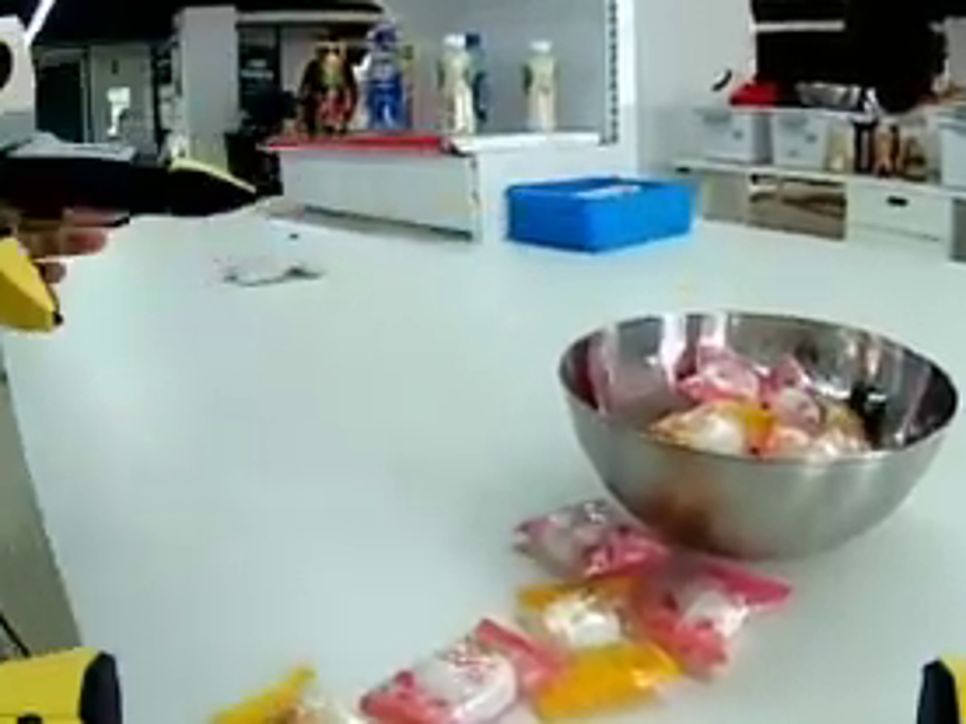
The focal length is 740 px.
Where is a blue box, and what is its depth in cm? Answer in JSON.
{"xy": [586, 215], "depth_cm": 106.6}
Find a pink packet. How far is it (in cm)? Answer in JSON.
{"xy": [491, 669], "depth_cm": 24.7}
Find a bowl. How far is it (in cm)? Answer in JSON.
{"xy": [712, 501], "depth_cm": 27.8}
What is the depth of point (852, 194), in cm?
235.8
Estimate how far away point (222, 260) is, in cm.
113.1
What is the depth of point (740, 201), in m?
3.081
